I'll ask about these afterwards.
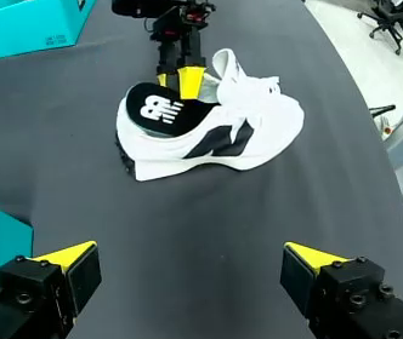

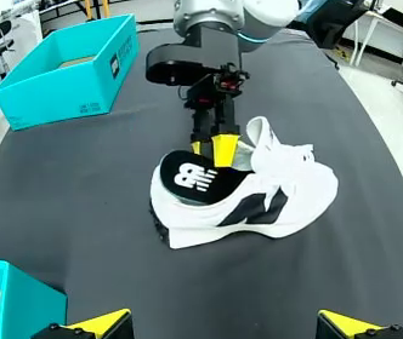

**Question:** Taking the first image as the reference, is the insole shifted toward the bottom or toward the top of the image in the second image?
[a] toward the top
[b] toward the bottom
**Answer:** [b]

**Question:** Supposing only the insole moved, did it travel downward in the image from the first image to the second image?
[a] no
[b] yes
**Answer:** [b]

